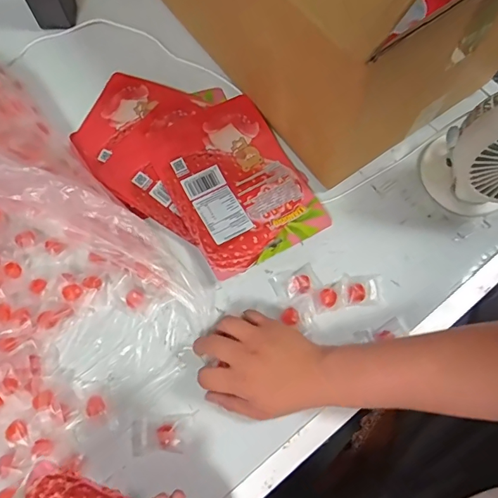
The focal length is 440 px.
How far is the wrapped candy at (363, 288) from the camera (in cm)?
51.1
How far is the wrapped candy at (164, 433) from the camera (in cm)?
46.0
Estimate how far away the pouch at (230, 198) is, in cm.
54.9
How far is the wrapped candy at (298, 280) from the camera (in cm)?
51.6
